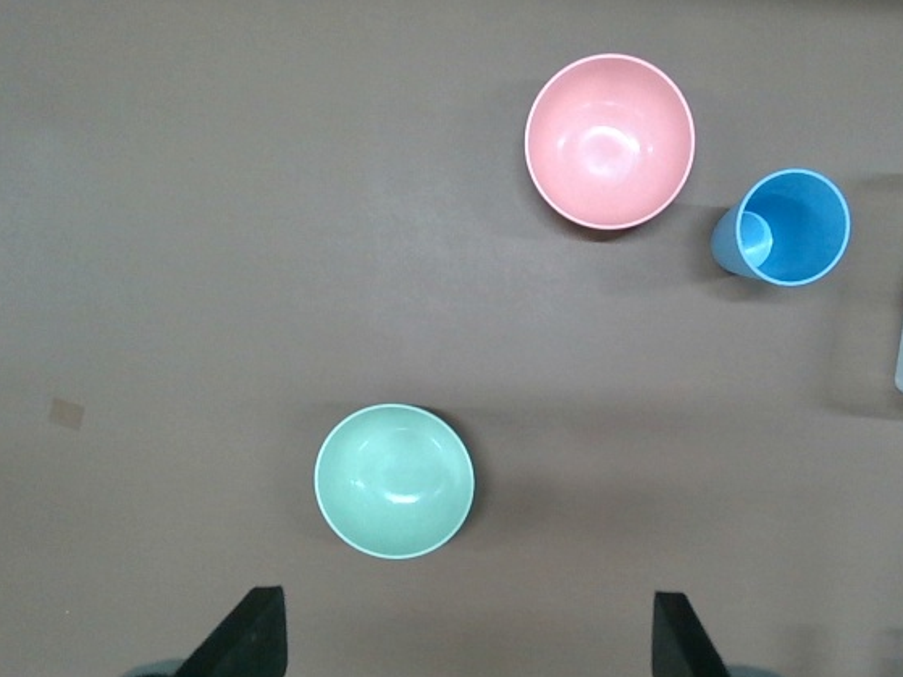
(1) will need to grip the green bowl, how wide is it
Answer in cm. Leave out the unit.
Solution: 13.6
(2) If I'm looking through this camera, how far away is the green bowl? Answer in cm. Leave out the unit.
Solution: 57.5
